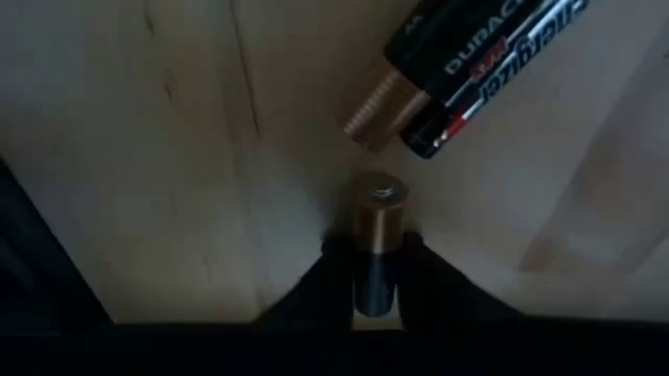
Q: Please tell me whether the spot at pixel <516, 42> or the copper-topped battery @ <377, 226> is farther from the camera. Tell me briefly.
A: The copper-topped battery @ <377, 226>, I'd say.
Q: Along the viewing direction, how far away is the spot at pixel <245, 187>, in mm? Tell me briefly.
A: The camera is 82mm from the spot at pixel <245, 187>.
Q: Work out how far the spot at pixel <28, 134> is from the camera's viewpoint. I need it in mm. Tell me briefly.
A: Close to 70mm.
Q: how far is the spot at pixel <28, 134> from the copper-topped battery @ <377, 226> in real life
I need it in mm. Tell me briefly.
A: Somewhere around 78mm.
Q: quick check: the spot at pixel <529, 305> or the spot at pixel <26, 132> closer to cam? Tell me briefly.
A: The spot at pixel <26, 132> sits closer.
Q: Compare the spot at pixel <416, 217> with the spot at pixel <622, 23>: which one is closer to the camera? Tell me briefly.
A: The spot at pixel <622, 23> is nearer the lens.
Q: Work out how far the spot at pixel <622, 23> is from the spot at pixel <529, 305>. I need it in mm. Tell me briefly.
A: Just about 97mm.
